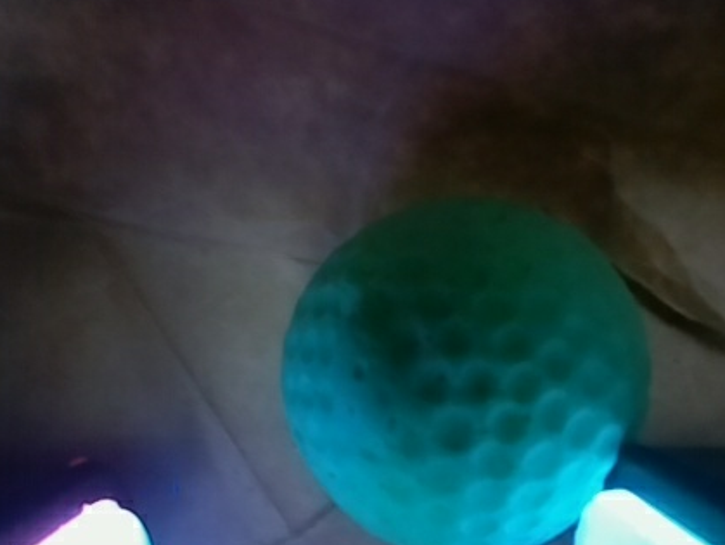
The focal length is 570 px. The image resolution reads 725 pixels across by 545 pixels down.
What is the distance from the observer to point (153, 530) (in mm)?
73

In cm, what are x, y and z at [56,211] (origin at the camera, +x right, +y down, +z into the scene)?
(-4.4, -0.9, 7.9)

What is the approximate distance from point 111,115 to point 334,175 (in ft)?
0.099

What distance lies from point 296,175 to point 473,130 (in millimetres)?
24

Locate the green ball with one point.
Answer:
[464, 379]

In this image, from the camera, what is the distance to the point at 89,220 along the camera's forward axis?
3.17 inches

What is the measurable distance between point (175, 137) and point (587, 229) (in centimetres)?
5.7

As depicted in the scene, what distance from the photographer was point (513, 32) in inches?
2.37

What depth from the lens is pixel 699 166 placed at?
6.9 centimetres

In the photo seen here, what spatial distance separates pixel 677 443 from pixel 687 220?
1.25 inches

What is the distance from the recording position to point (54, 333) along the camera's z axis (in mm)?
78

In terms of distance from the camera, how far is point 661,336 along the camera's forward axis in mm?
84

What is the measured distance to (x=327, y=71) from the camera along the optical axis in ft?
0.226

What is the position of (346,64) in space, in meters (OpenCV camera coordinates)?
(-0.002, -0.024, 0.068)

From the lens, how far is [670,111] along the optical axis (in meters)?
0.064
